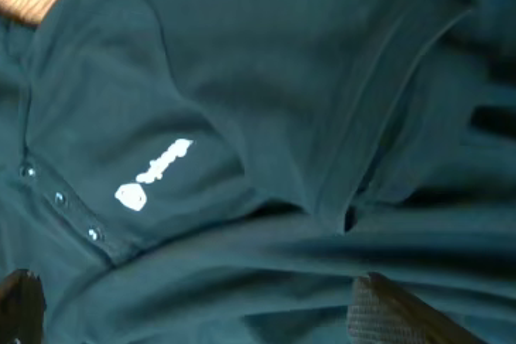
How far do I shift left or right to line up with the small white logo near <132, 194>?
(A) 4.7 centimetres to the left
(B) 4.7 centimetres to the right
A
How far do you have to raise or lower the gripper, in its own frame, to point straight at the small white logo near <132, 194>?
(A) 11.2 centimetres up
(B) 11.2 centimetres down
B
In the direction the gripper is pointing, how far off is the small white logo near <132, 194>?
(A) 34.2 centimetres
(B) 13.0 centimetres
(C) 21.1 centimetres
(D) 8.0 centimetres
C
